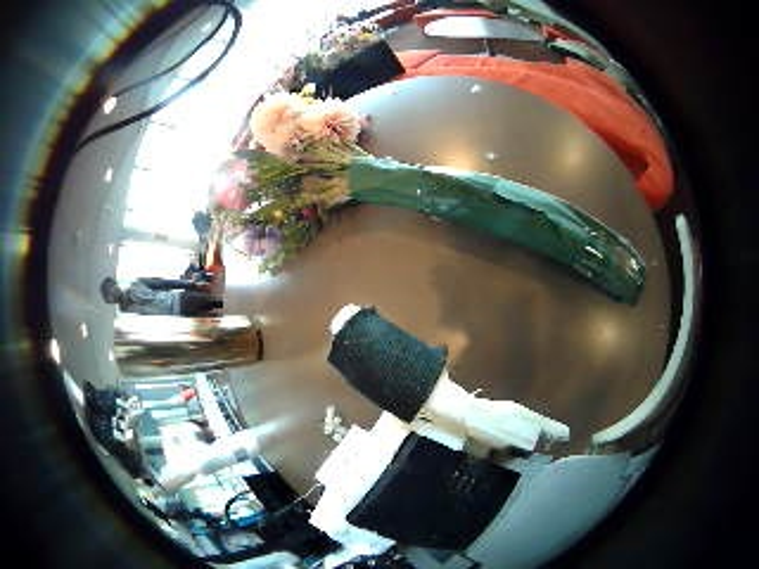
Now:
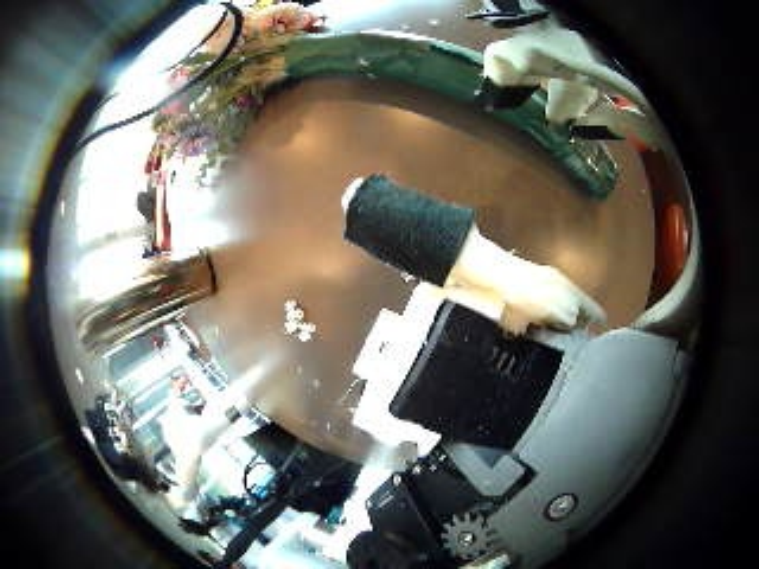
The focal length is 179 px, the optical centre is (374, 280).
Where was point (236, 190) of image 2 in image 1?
[293, 284]
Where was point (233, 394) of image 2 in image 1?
[246, 440]
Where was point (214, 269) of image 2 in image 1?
[260, 339]
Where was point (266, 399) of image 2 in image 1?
[276, 453]
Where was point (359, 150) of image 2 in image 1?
[407, 311]
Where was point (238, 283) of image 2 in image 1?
[281, 363]
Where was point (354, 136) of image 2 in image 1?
[405, 296]
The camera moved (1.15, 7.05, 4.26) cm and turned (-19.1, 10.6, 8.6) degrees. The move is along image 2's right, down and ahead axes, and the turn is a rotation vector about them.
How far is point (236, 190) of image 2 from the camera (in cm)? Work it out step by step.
In image 1: (293, 284)
Lens distortion: too large to triangulate
Estimated depth ≈ 17.6 cm
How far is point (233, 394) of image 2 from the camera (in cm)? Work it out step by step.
In image 1: (246, 440)
Lens distortion: too large to triangulate
Estimated depth ≈ 37.8 cm
